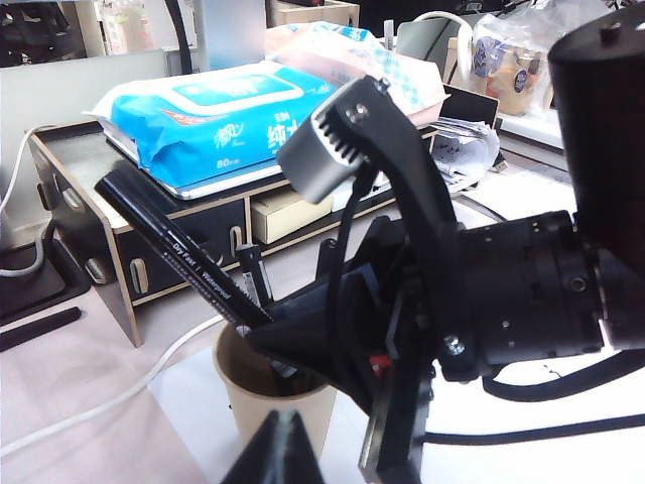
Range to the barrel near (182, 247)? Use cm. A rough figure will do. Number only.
22

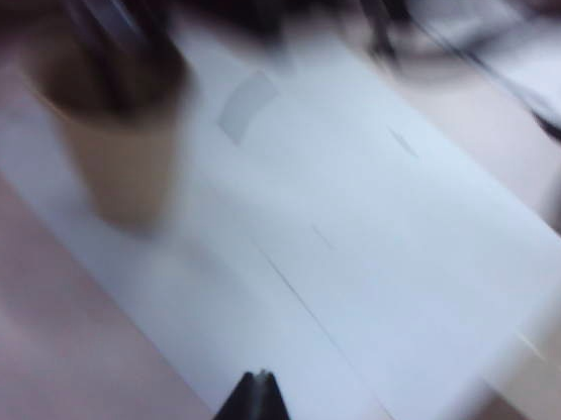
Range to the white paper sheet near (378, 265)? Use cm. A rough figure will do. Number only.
30

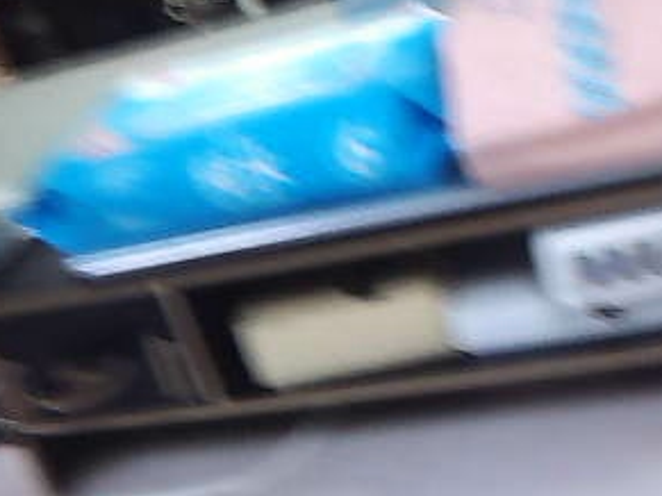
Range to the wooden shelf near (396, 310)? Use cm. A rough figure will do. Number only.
44

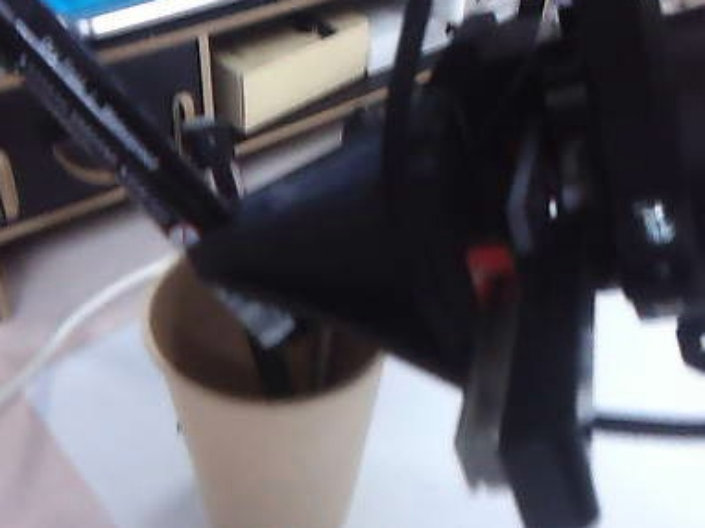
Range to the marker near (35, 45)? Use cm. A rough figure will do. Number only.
19

